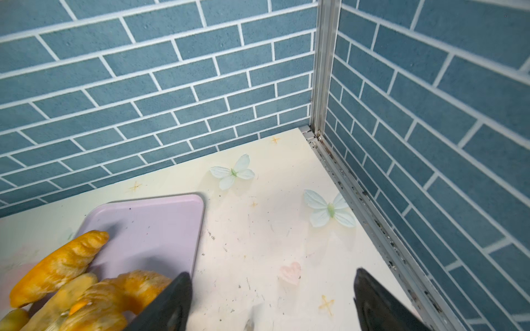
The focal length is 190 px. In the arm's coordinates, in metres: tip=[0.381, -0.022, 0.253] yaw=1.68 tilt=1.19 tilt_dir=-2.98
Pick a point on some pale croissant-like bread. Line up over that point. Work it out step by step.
Pale croissant-like bread: at (65, 263)
Going straight down, the gripper lands at: (288, 325)
Gap right in the picture ≈ -0.365 m
Gap up in the picture ≈ 0.078 m
Picture right, in the arm's axes = (cos(yaw), sin(yaw)) = (cos(1.68), sin(1.68)) = (-0.109, 0.994)
Picture up, in the arm's axes = (-sin(yaw), cos(yaw)) = (-0.994, -0.109)
Move = gap right × picture right + gap up × picture up = -0.365 × (-0.109, 0.994) + 0.078 × (-0.994, -0.109) = (-0.038, -0.371) m
Target = tip + move = (0.381, -0.022) + (-0.038, -0.371) = (0.343, -0.393) m
Length of the move = √((-0.038)² + (-0.371)²) = 0.373 m
Already lined up (within 0.02 m)? 0.373 ≥ 0.02, so no
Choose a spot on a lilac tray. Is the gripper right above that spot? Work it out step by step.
Lilac tray: at (153, 228)
Going straight down, the gripper lands at: (288, 325)
Gap right in the picture ≈ -0.273 m
Gap up in the picture ≈ 0.157 m
Picture right, in the arm's axes = (cos(yaw), sin(yaw)) = (cos(1.68), sin(1.68)) = (-0.109, 0.994)
Picture up, in the arm's axes = (-sin(yaw), cos(yaw)) = (-0.994, -0.109)
Move = gap right × picture right + gap up × picture up = -0.273 × (-0.109, 0.994) + 0.157 × (-0.994, -0.109) = (-0.126, -0.288) m
Target = tip + move = (0.381, -0.022) + (-0.126, -0.288) = (0.255, -0.310) m
Length of the move = √((-0.126)² + (-0.288)²) = 0.314 m
Lined up (within 0.02 m)? 0.314 ≥ 0.02, so no
